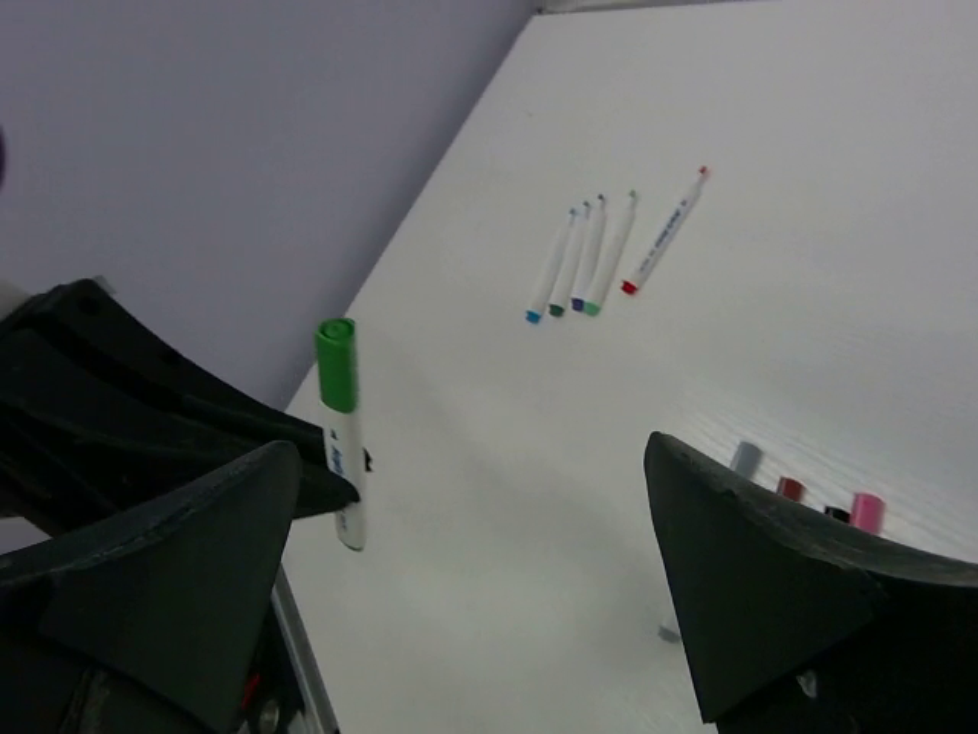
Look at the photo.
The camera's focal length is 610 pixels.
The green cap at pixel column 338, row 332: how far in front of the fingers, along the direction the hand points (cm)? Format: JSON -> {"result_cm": 3.9}
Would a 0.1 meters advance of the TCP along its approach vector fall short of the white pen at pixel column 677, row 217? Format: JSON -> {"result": true}
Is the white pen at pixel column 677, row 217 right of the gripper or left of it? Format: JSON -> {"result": "right"}
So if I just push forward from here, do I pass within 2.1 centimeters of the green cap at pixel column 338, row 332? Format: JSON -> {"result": false}
